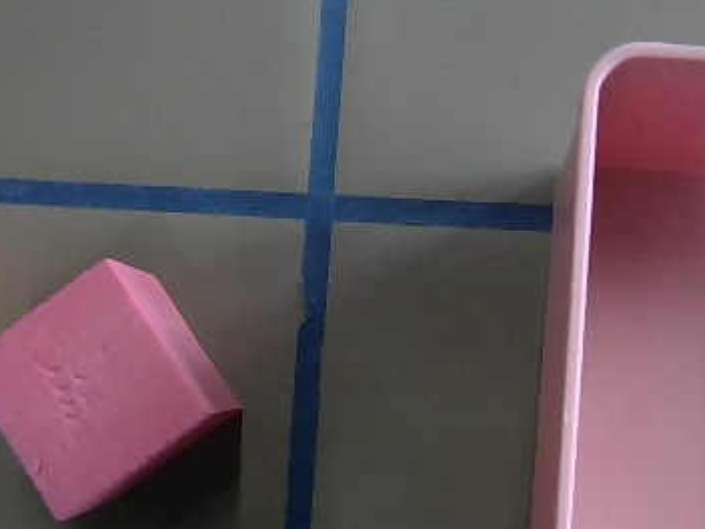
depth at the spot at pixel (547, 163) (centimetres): 35
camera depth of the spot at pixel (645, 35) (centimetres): 35
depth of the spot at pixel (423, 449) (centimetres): 34
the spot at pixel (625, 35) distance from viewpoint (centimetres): 35
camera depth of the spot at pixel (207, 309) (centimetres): 35
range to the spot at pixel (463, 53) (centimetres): 36
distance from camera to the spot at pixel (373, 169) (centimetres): 35
